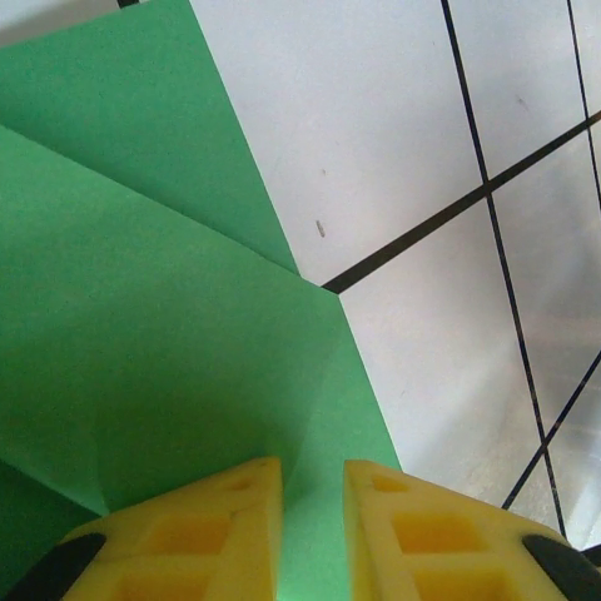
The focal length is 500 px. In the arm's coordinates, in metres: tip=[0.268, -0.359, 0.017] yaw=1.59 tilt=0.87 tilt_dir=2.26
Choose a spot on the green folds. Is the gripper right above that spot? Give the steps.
Green folds: at (154, 313)
Where the gripper would land: (293, 478)
Offset right in the picture ≈ -0.029 m
Offset up in the picture ≈ 0.033 m
Picture right, in the arm's axes = (cos(yaw), sin(yaw)) = (cos(1.59), sin(1.59)) = (-0.019, 1.000)
Picture up, in the arm's axes = (-sin(yaw), cos(yaw)) = (-1.000, -0.019)
Move = offset right · picture right + offset up · picture up = -0.029 · (-0.019, 1.000) + 0.033 · (-1.000, -0.019) = (-0.032, -0.030) m
Target = tip + move = (0.268, -0.359) + (-0.032, -0.030) = (0.236, -0.389) m
Distance to move = √((-0.032)² + (-0.030)²) = 0.044 m
Lined up (within 0.02 m)? 0.044 ≥ 0.02, so no
